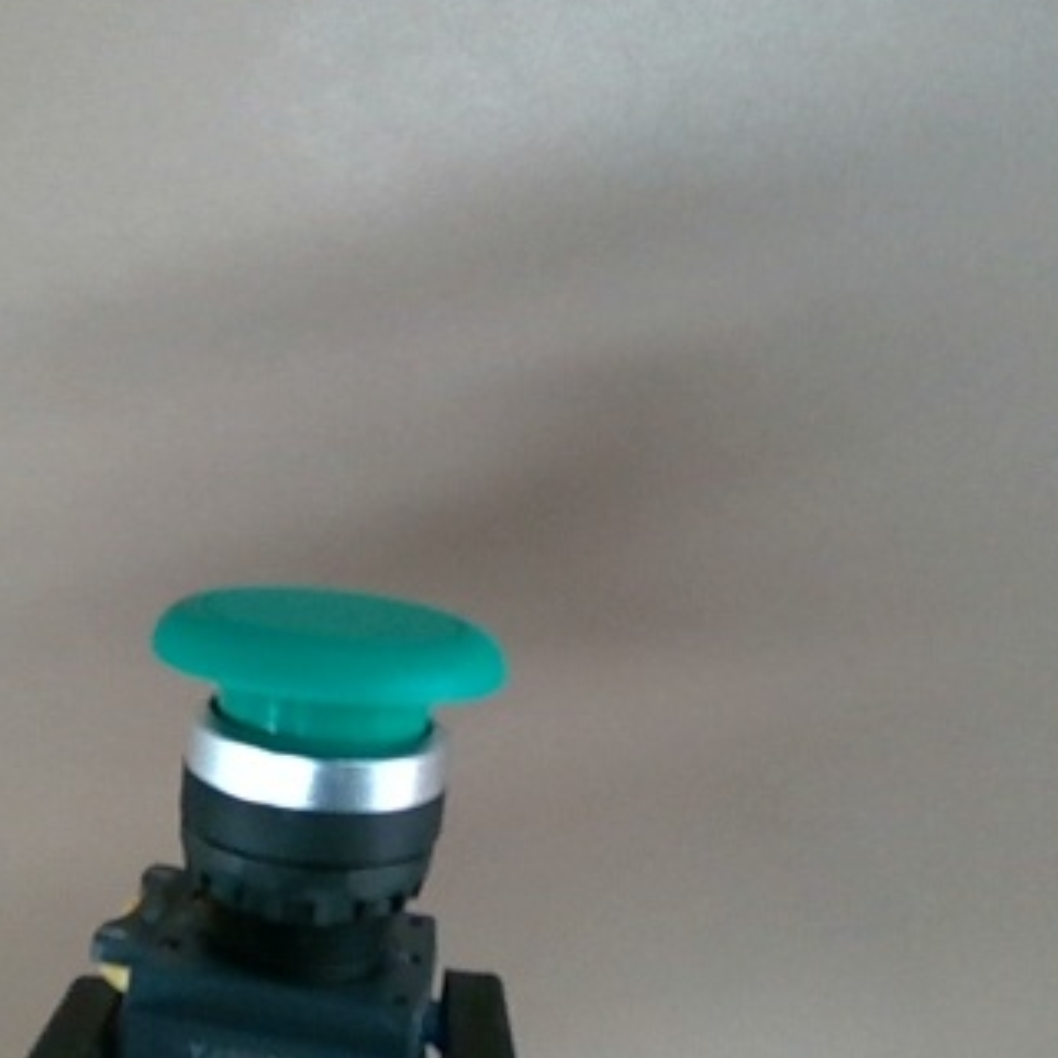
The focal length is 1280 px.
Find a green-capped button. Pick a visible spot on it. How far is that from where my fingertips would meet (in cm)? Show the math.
Where the fingertips would meet: at (290, 1052), depth ≈ 16.4 cm
Green-capped button: at (334, 674), depth ≈ 13.6 cm
Ahead = object depth − fingertip depth = 13.6 − 16.4 = -2.8 cm
Right of the fingertips ≈ 0.7 cm
Down from the fingertips ≈ -5.1 cm
Distance = √(ahead² + right² + down²) = √((-2.8)² + 0.7² + (-5.1)²) = 5.9 cm
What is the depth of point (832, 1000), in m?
0.438
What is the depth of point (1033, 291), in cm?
35.0
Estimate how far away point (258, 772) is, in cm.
13.6
